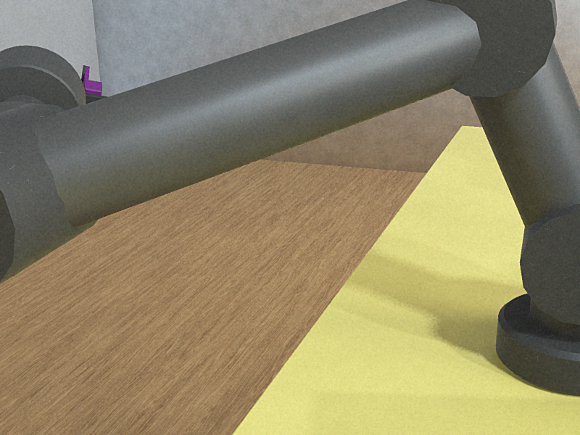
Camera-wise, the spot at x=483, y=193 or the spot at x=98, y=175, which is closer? The spot at x=98, y=175
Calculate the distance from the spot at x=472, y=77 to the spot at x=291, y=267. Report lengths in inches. 94.1 inches
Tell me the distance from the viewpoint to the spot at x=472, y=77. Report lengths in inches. 20.5 inches
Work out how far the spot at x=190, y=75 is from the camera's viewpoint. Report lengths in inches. 18.4 inches
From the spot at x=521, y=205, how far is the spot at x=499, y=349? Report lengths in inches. 4.8 inches
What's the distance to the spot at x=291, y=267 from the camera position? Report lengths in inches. 113.8 inches
